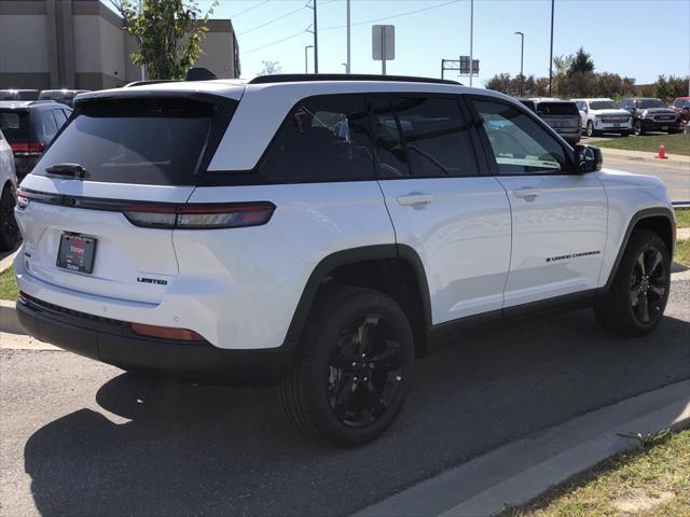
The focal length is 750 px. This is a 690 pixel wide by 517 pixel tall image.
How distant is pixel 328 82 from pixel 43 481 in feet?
7.95

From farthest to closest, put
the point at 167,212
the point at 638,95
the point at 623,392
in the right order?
the point at 638,95 → the point at 623,392 → the point at 167,212

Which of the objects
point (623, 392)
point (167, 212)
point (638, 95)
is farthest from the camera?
point (638, 95)

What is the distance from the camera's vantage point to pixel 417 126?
4277 mm

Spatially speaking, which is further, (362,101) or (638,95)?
(638,95)

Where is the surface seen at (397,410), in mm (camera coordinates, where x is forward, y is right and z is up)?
(4023, 280, -818)

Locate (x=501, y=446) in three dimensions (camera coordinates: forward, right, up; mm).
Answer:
(3928, 821, -985)

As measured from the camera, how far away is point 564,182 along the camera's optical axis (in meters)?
4.92

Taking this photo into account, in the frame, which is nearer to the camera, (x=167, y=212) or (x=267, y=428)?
(x=167, y=212)

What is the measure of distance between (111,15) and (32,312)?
161 feet

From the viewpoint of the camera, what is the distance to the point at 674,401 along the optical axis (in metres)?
4.43

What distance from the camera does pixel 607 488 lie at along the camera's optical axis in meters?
3.27

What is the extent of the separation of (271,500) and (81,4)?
155ft

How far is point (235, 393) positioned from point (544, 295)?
2.08 metres

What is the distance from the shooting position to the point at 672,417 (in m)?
4.10

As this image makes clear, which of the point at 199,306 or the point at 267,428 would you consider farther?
the point at 267,428

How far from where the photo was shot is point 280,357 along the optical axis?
11.3 feet

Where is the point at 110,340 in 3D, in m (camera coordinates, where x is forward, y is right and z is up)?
(3.45, -1.08, -0.38)

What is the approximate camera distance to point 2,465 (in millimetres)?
3717

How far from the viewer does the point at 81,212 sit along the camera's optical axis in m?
3.55

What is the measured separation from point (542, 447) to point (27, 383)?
10.7ft

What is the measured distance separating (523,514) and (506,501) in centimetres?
15

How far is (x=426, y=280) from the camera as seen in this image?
4.02 m
